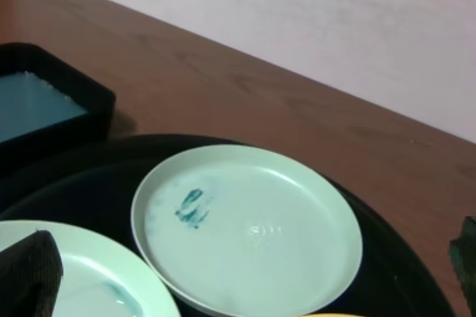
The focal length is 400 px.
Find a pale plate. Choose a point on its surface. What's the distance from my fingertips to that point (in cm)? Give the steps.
Where the fingertips would meet: at (245, 258), depth ≈ 9.5 cm
Pale plate: at (245, 229), depth ≈ 33.7 cm
Forward = object depth - fingertip depth = 33.7 - 9.5 = 24.2 cm
Right of the fingertips ≈ 0.0 cm
Down from the fingertips ≈ 6.5 cm
Total distance = √(forward² + right² + down²) = √(24.2² + 0.0² + 6.5²) = 25.1 cm
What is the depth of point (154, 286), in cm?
25.9
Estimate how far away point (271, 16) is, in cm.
65.4
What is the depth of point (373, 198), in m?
0.415
